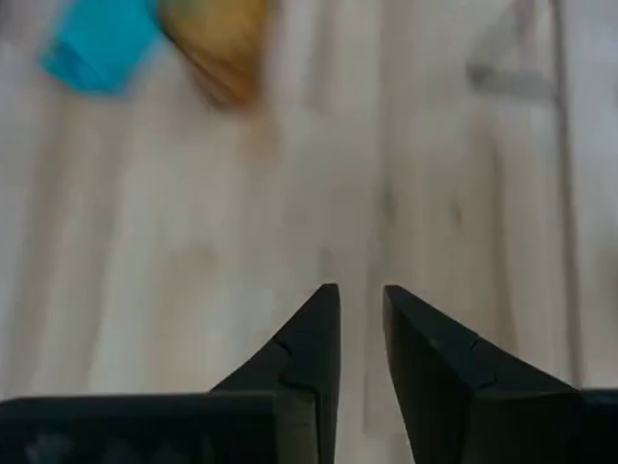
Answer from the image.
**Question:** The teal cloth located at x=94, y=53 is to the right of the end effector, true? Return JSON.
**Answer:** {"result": false}

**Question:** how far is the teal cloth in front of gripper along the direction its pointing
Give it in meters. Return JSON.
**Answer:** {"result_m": 0.308}

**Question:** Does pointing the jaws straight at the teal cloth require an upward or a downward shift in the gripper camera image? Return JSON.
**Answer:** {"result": "up"}

